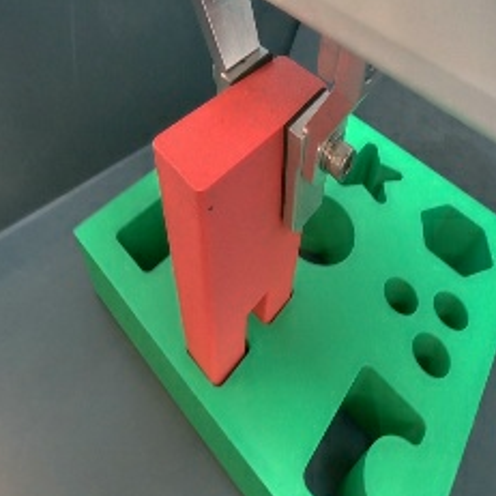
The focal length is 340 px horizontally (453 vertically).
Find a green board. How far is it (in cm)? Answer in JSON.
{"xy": [357, 402], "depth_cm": 20.3}
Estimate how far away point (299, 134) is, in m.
0.112
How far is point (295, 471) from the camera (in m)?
0.152
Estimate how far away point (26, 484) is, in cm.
18.2
